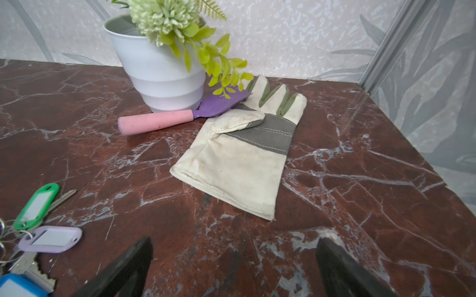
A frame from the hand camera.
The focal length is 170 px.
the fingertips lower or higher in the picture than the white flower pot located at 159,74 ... lower
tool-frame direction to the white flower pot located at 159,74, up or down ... up
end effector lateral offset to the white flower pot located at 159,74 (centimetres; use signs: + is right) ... -9
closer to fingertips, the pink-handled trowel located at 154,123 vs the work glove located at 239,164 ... work glove
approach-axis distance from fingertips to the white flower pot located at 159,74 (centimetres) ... 17
